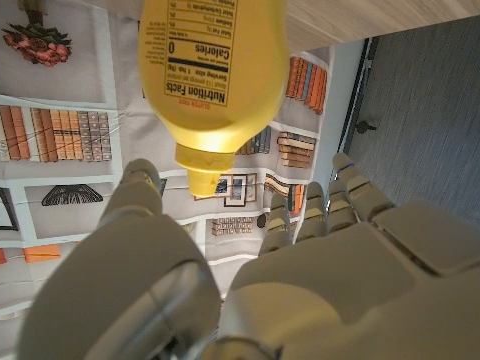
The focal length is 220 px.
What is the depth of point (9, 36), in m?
0.410
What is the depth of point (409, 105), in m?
1.388
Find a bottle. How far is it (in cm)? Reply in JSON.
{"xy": [215, 72], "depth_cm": 11.8}
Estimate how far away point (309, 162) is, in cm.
78.1
